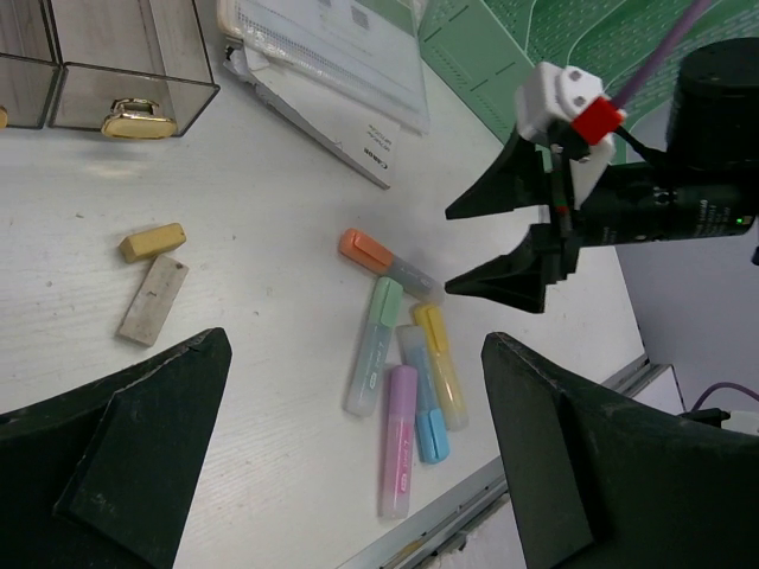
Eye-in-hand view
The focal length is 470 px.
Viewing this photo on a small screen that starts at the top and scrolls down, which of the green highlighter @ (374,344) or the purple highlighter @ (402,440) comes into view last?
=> the purple highlighter
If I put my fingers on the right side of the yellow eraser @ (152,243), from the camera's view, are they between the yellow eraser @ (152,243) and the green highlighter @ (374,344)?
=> yes
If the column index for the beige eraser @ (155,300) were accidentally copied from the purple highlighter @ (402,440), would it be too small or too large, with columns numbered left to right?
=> too large
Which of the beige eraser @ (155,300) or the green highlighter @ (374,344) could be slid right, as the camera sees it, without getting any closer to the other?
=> the green highlighter
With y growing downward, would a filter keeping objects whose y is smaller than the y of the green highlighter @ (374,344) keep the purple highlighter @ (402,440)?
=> no
